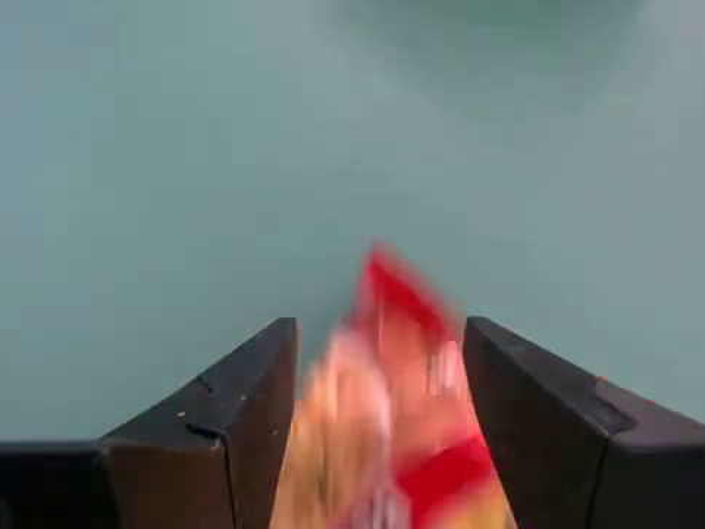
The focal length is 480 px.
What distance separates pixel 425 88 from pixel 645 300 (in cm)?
12.1

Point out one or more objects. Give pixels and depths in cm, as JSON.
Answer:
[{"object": "red packet", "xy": [400, 419], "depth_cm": 14.3}]

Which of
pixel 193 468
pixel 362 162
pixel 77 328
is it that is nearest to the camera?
pixel 193 468

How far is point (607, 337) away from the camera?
16.9 cm

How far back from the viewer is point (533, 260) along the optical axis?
179 mm

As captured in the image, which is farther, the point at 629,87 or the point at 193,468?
the point at 629,87

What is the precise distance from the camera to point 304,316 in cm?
17.1

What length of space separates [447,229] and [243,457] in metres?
0.133

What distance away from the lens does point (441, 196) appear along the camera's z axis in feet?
0.619

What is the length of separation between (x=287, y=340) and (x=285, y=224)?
9.5cm

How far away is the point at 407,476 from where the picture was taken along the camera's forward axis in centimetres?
13.9

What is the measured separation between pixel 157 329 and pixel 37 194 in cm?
7.7

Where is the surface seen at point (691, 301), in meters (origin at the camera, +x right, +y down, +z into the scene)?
(0.123, 0.014, 0.174)

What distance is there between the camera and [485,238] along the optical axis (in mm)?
182

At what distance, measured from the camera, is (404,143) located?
197mm

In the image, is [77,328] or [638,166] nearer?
[77,328]

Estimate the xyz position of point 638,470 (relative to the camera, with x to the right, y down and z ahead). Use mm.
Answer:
(32, 23, 54)

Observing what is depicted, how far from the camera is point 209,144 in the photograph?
196mm
